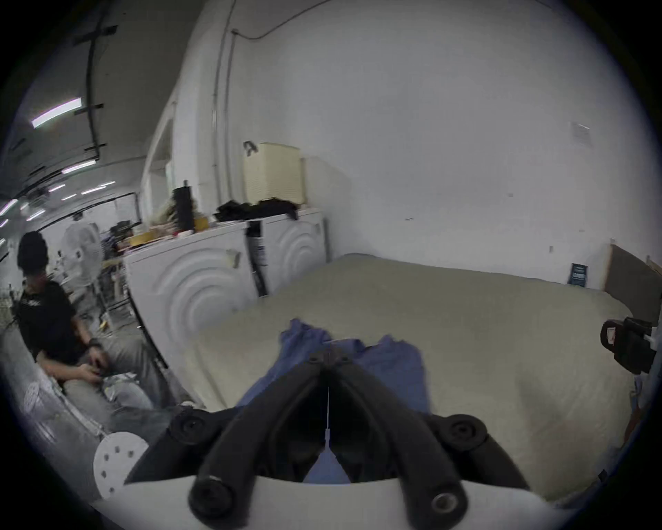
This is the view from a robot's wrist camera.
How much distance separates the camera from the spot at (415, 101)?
Roughly 86.7 cm from the viewpoint.
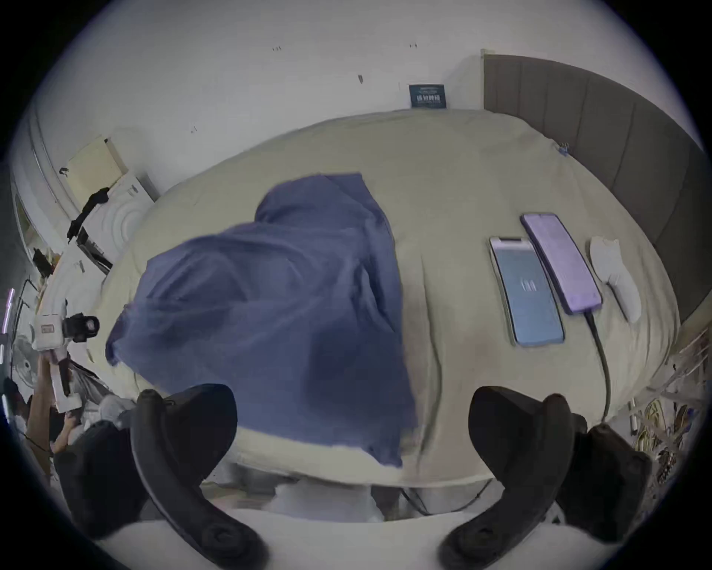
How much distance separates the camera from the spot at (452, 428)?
Roughly 14.5 cm from the viewpoint.
